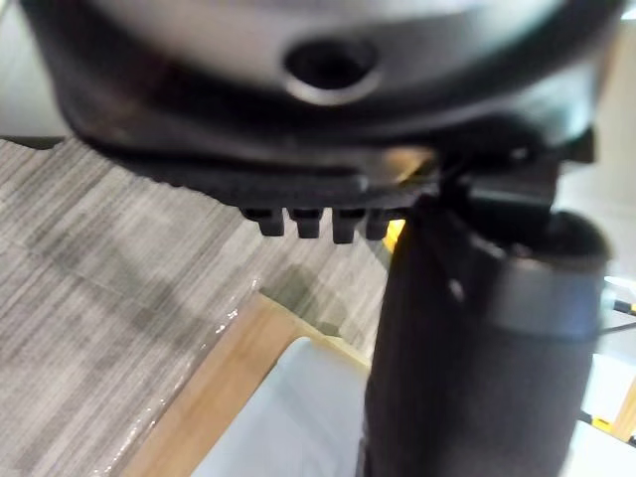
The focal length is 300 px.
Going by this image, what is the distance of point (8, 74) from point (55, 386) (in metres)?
0.678

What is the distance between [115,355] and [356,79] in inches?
31.32

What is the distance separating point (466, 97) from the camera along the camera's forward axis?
0.046 meters

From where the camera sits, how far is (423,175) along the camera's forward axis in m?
0.057

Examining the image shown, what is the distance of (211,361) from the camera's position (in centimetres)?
75.0

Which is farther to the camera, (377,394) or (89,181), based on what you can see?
(89,181)

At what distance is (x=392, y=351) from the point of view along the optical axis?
62mm

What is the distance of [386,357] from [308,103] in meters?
0.052

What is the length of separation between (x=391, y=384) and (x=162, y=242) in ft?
2.247

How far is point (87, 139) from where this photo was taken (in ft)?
0.180

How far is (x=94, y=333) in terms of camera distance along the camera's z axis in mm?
605

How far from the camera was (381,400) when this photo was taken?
66 mm

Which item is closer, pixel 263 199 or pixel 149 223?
pixel 263 199

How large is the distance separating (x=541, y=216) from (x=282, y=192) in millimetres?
49

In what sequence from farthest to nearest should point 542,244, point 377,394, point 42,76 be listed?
point 42,76, point 377,394, point 542,244

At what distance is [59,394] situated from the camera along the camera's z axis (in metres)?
0.595

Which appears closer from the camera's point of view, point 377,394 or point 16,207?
point 377,394

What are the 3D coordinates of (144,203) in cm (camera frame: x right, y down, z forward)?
(-37.3, -10.4, 59.7)

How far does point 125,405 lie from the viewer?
68.9 centimetres

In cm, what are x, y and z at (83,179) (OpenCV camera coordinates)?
(-44.3, -13.7, 53.3)

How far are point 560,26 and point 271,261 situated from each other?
0.804 metres

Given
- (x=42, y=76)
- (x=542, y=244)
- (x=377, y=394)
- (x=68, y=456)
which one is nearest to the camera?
(x=542, y=244)

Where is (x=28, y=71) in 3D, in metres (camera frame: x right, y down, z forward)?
(-0.161, -0.098, 0.153)
